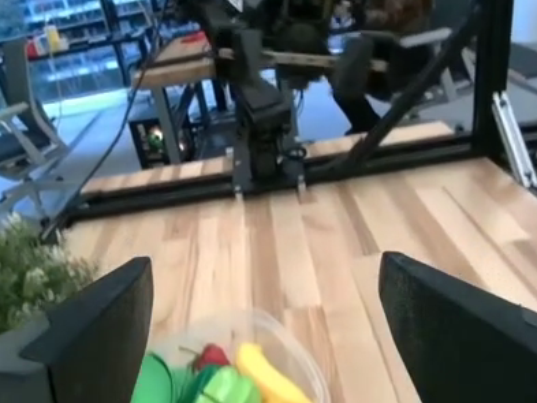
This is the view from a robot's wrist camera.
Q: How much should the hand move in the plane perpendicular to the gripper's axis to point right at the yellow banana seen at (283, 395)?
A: 4 centimeters right, 23 centimeters down
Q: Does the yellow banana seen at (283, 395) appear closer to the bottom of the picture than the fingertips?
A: yes
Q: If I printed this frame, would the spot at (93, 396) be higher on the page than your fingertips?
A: no
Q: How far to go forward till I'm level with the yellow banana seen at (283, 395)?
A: 20 centimeters
